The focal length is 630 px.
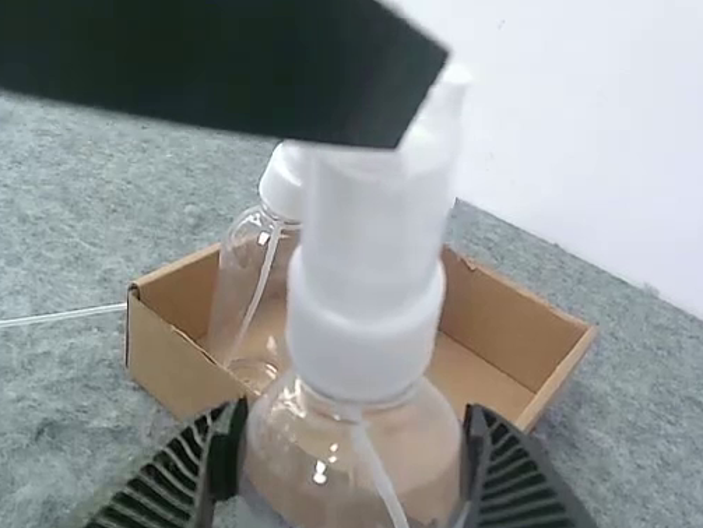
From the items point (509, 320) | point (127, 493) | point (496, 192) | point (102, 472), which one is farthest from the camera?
point (496, 192)

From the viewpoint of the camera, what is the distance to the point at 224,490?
116 mm

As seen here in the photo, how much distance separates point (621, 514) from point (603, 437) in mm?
45

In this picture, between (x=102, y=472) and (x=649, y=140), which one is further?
(x=649, y=140)

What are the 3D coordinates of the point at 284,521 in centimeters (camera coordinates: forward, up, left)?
(11.2, -4.6, 1.2)

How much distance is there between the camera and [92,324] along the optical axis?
30.0 centimetres

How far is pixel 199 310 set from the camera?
0.986 ft

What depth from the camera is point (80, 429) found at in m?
0.255

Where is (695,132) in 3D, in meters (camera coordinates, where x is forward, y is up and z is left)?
(0.402, 0.081, -0.212)

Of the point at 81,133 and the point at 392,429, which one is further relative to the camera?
the point at 81,133

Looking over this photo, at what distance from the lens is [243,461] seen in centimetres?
11.7

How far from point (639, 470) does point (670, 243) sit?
0.592ft

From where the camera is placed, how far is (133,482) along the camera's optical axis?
0.100m

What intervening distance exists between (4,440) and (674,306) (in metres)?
0.414

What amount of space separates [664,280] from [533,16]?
0.199 metres

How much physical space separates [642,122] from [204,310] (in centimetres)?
30.2

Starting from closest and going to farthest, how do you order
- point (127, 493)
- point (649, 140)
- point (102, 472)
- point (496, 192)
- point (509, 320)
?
point (127, 493) → point (102, 472) → point (509, 320) → point (649, 140) → point (496, 192)

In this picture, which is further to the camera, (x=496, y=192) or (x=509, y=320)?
(x=496, y=192)

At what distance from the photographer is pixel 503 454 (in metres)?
0.108

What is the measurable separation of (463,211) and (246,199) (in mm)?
167

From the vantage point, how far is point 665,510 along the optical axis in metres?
0.300

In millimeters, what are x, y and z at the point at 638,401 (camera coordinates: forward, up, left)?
(357, -77, -160)

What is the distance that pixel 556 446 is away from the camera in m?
0.315
